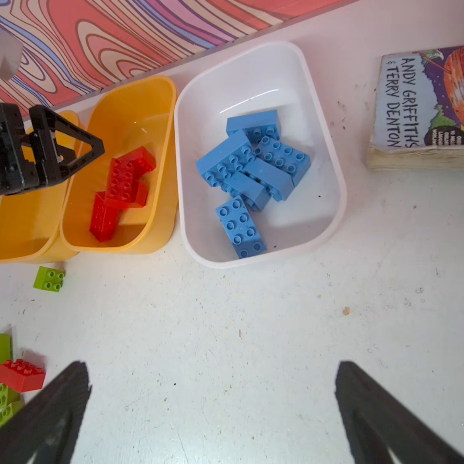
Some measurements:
Considering the book located at x=441, y=109 and the small green brick located at x=50, y=278, which is closer to the gripper's fingertip position?
Answer:
book
Quick check: is the hand left or right of the white tub located at x=260, y=51 in the frame?
Answer:
left
Taking the small green brick located at x=50, y=278 as the starting point, is the white tub located at x=260, y=51 up or down in the frame?
Answer:
up
Does 13 cm of forward motion overshoot the white tub located at x=260, y=51, in terms of where the gripper's fingertips end up?
Answer:
No.
